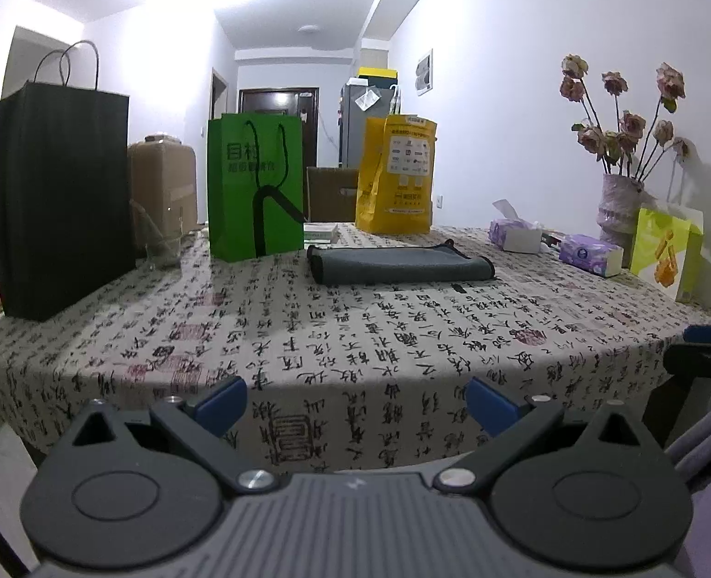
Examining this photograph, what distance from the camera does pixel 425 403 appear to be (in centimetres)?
27.9

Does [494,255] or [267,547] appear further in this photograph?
[494,255]

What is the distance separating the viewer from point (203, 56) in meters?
2.62

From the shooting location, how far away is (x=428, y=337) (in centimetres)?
34.4

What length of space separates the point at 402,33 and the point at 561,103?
2584mm

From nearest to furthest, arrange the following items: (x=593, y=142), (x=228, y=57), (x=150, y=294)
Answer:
(x=150, y=294) → (x=593, y=142) → (x=228, y=57)

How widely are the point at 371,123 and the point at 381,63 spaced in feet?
11.23

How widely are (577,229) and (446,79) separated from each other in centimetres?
151.2

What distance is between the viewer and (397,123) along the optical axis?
0.75m

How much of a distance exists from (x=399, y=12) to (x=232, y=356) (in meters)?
3.56

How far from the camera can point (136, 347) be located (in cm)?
29.1

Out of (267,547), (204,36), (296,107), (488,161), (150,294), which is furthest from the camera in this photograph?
(296,107)

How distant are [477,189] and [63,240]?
1.78m

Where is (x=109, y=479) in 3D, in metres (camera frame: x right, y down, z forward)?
(-0.049, 0.037, 0.047)

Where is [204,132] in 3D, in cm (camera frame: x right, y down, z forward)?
(-156.9, -162.4, 306.0)

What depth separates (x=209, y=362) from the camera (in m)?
0.28

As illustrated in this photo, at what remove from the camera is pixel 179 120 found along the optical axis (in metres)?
2.41

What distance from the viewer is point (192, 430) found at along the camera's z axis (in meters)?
0.07

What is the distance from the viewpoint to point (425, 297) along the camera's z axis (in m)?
0.45

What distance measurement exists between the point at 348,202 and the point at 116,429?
1530 millimetres

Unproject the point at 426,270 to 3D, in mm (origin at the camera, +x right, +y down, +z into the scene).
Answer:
(107, -29, 509)

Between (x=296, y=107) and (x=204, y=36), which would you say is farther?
(x=296, y=107)

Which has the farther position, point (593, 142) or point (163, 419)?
point (593, 142)
